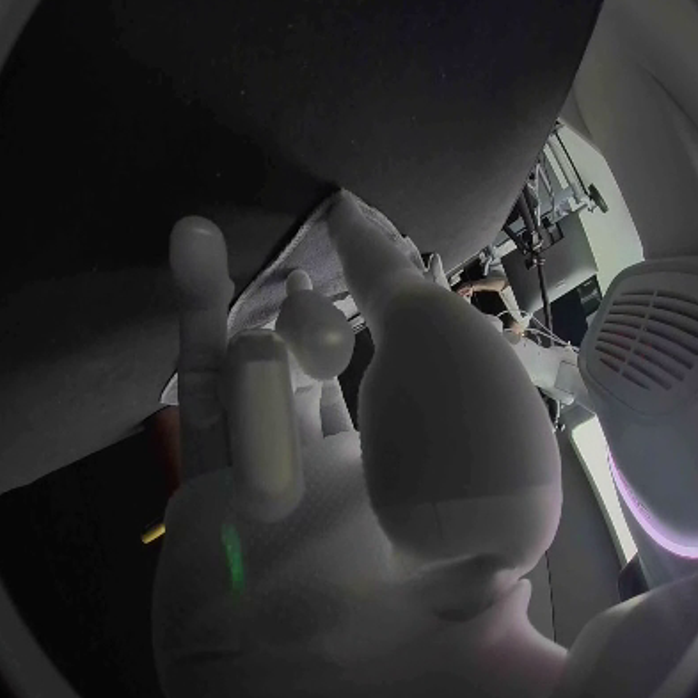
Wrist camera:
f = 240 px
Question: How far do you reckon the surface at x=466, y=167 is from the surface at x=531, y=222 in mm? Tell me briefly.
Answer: About 740 millimeters.

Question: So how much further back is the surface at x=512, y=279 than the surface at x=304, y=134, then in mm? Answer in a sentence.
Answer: The surface at x=512, y=279 sits 1115 millimeters further back.

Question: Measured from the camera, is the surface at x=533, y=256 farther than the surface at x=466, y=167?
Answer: yes

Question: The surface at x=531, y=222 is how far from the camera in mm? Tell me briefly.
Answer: Estimated at 597 millimeters.

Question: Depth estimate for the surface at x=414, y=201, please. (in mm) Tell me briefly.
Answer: 139 millimeters from the camera.

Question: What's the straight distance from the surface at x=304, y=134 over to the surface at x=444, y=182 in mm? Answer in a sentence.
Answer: The distance is about 111 millimeters.

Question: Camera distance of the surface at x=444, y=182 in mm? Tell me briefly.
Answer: Estimated at 132 millimeters.

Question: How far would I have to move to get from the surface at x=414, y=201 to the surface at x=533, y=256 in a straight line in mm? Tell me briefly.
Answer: Roughly 816 millimeters.

